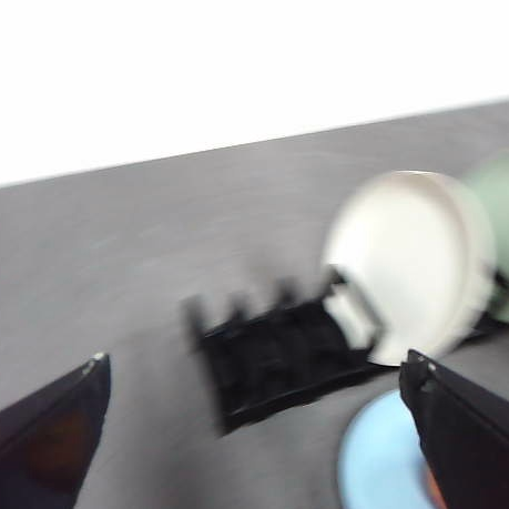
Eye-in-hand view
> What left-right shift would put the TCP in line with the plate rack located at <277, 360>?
Centering the tool tip on the plate rack located at <277, 360> calls for a sideways translation of 0.021 m right.
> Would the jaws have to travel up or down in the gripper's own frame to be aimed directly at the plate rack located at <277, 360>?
For pointing at the plate rack located at <277, 360>, the required vertical shift in the end effector's frame is down.
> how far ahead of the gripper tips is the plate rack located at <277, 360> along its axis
The forward distance from the fingertips along the gripper's axis to the plate rack located at <277, 360> is 0.349 m.
